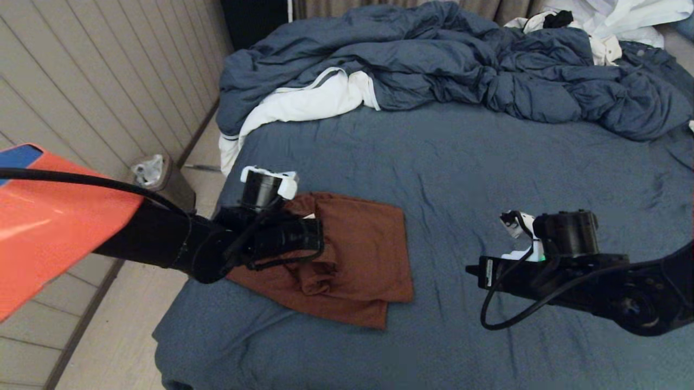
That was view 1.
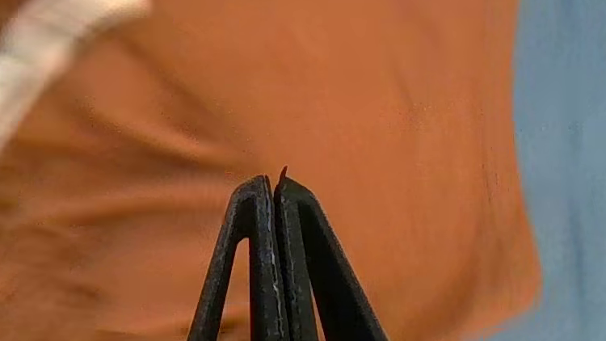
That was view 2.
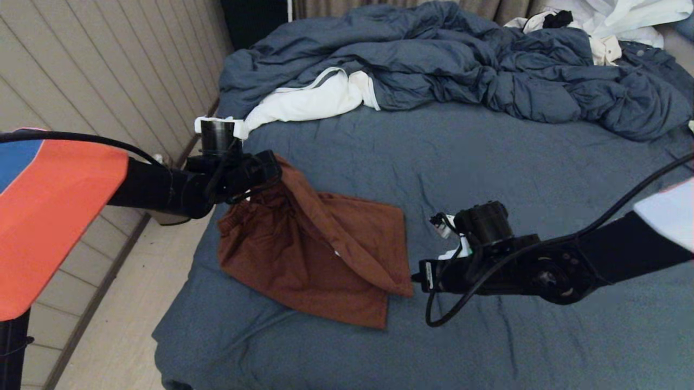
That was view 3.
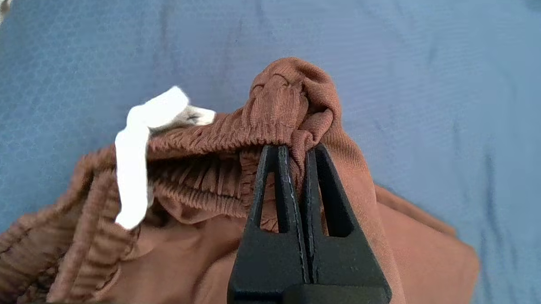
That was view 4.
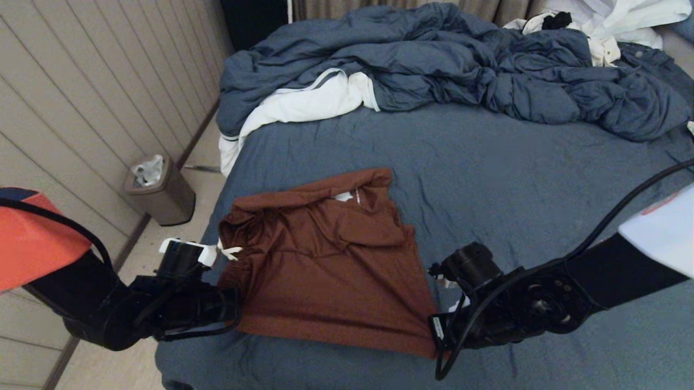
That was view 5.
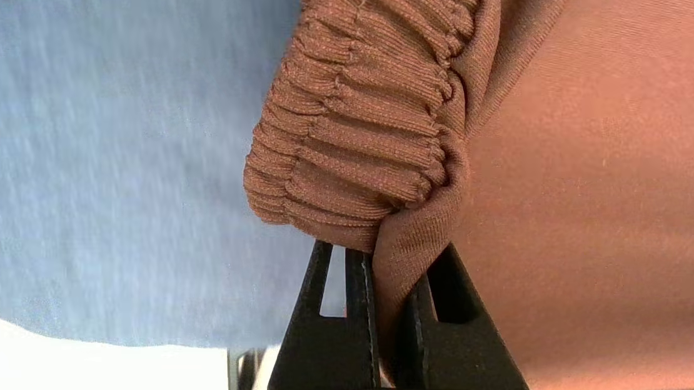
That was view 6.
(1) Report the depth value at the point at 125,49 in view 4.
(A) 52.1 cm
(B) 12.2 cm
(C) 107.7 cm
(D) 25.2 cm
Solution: (D) 25.2 cm
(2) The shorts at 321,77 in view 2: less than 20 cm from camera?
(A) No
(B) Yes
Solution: (A) No
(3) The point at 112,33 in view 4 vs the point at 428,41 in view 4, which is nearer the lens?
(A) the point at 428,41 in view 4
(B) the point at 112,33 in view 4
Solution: (B) the point at 112,33 in view 4
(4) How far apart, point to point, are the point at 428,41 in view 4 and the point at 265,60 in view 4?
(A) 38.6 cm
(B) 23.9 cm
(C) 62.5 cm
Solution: (B) 23.9 cm
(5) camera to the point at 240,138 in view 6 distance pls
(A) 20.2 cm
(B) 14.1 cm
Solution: (B) 14.1 cm
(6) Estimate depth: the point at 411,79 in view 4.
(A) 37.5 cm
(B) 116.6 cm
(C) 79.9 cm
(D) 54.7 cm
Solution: (A) 37.5 cm
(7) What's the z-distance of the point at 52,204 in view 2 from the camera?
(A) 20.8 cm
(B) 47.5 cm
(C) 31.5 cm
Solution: (A) 20.8 cm
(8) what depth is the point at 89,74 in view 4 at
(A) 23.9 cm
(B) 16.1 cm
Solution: (A) 23.9 cm
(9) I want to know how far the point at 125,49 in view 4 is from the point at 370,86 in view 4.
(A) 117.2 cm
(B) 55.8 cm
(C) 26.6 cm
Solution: (C) 26.6 cm
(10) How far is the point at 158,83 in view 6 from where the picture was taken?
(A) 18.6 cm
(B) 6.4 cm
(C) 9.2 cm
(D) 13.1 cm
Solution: (D) 13.1 cm
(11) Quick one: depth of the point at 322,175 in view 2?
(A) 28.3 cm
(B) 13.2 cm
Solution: (A) 28.3 cm
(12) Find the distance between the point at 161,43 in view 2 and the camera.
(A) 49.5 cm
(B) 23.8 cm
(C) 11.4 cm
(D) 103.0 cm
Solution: (B) 23.8 cm
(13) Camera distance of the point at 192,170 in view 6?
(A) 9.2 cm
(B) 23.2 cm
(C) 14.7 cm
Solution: (C) 14.7 cm
